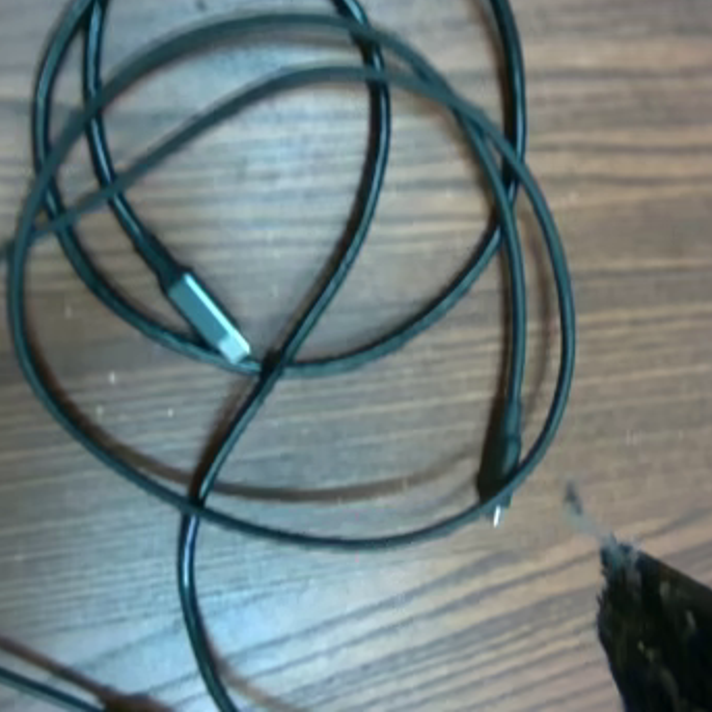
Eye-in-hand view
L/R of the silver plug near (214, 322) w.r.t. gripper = Left
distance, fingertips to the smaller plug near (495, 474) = 6 in
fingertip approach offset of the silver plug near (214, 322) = 4 in
